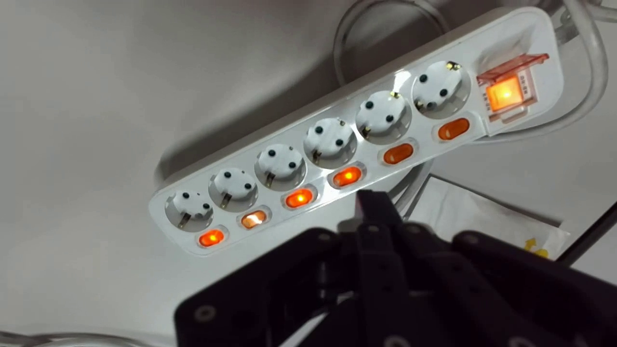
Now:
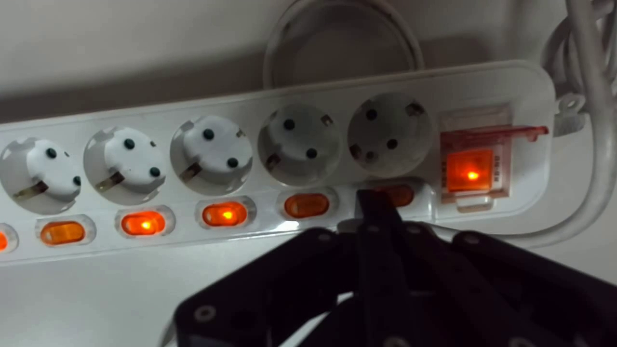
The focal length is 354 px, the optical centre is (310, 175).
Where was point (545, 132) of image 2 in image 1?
[547, 57]
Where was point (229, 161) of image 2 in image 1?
[337, 142]
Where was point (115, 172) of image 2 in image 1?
[269, 173]
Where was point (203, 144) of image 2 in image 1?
[317, 137]
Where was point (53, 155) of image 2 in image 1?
[228, 175]
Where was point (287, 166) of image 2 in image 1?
[377, 132]
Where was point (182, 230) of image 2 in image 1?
[323, 194]
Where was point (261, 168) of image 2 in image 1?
[363, 140]
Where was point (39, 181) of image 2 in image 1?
[226, 194]
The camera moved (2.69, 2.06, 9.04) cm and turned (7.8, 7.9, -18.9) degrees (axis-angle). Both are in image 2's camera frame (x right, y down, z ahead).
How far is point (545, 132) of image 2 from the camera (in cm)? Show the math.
Same point in image 1: (547, 57)
Lens distortion: small
With the camera's turn undone = (547, 57) rotated by (-7.8, -7.9, 18.9) degrees = (494, 181)
Disparity in x = 494 - 545 = -51 px
Pixels from centre = 494 - 310 = 184 px
Depth = (focal length × move right - pixels from centre × move ahead) / disparity = (354 × 2.69 - 184 × 9.04) / (-51) = (952.26 - 1663.36) / (-51) = -711.1 / (-51) = 13.9 cm
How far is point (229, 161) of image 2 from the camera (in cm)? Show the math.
Same point in image 1: (337, 142)
Lens distortion: small
With the camera's turn undone = (337, 142) rotated by (-7.8, -7.9, 18.9) degrees = (290, 192)
Disparity in x = 290 - 229 = 61 px
Pixels from centre = 290 - 310 = -20 px
Depth = (focal length × move right - pixels from centre × move ahead) / disparity = (354 × 2.69 - (-20) × 9.04) / 61 = (952.26 - (-180.8)) / 61 = 1133.06 / 61 = 18.6 cm
